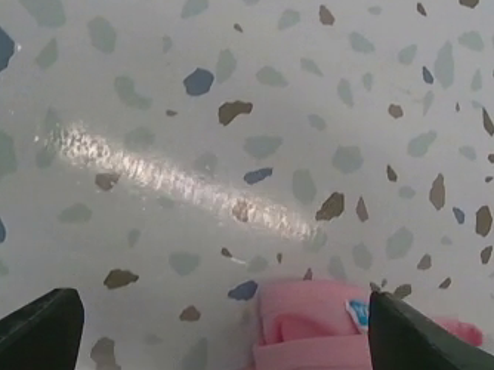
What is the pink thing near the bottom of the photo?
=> It looks like a soft, folded pink fabric item with a small blue and white patch on it.
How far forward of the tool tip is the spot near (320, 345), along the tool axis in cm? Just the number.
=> 4.4
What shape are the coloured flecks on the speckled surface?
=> Irregular, angular chips
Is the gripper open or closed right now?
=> It's open
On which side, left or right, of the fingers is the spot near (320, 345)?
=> right
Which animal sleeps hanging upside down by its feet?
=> Bats sleep hanging upside down by their feet.
